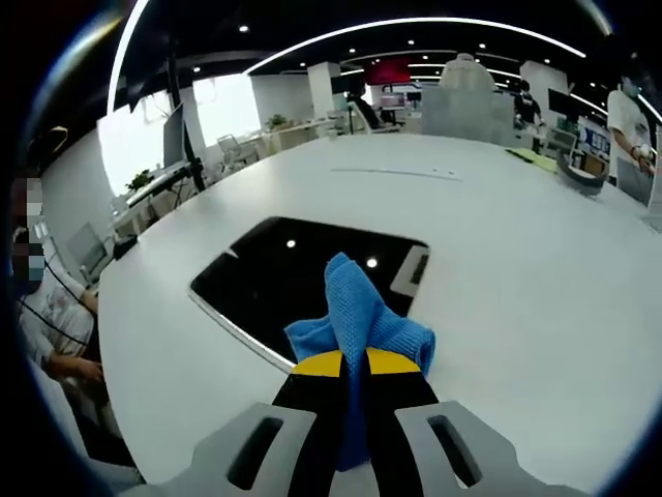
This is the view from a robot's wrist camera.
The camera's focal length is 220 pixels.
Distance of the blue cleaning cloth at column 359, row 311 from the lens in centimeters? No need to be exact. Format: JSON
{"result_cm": 12}
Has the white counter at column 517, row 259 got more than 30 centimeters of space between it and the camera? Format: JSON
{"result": false}
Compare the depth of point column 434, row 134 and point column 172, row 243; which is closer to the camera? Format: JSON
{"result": "point column 172, row 243"}
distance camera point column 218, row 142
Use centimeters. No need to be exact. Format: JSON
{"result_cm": 317}
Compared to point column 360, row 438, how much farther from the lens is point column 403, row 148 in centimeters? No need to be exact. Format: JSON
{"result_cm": 52}
